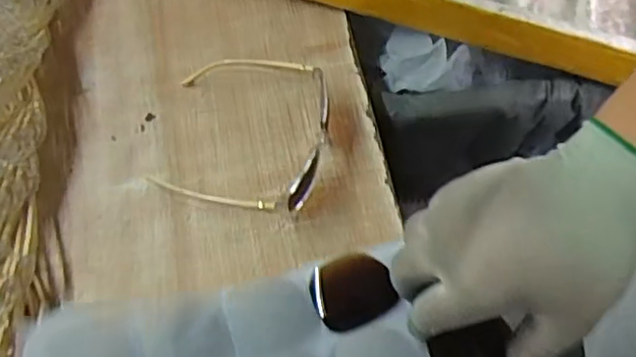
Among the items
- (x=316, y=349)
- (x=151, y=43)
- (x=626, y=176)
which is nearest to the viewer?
(x=626, y=176)

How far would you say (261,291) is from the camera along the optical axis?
40.6 cm

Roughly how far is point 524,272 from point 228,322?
18.1 cm

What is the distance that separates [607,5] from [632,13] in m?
0.03

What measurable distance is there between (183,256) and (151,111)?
0.484ft

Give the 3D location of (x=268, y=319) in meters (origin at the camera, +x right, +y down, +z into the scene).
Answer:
(-0.031, 0.089, 0.399)

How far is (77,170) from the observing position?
1.861 feet

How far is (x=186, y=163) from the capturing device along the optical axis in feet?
1.87

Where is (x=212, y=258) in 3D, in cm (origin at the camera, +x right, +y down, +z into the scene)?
(-8.8, 6.7, 52.7)

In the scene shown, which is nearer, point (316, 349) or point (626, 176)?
point (626, 176)

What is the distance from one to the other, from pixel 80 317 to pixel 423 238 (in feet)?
0.66

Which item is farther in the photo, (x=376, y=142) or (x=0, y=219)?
(x=376, y=142)

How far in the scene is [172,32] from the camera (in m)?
0.63

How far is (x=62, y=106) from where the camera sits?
1.948 feet

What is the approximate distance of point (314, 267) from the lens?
41.9cm

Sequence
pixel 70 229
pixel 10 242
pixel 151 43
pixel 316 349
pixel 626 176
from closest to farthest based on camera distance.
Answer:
pixel 626 176 < pixel 316 349 < pixel 10 242 < pixel 70 229 < pixel 151 43

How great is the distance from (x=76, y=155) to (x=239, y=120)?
15.2 centimetres

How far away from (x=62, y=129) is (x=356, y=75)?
28.0cm

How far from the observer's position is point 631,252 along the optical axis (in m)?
0.30

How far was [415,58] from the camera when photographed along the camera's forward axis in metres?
0.63

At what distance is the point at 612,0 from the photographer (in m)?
0.65

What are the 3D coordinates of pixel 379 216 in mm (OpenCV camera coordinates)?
(53, 32, 541)

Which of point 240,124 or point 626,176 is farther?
point 240,124
